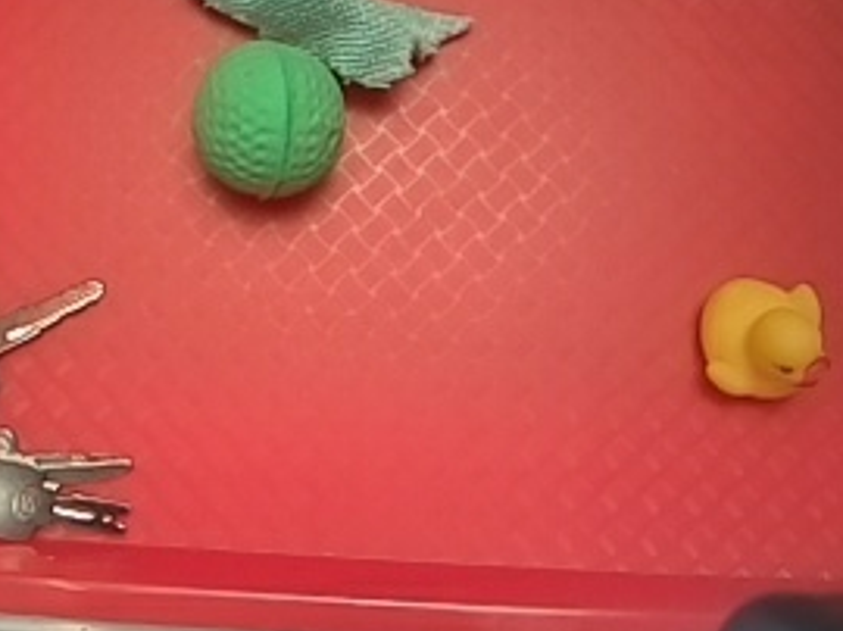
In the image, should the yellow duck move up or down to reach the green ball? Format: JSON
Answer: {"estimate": "up"}
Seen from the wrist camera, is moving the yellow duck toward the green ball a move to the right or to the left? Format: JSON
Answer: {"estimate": "left"}
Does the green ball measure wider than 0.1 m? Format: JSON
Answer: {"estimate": false}
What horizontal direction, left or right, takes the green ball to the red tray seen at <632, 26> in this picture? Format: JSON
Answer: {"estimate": "right"}
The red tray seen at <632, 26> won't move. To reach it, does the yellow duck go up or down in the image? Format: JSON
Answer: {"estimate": "up"}
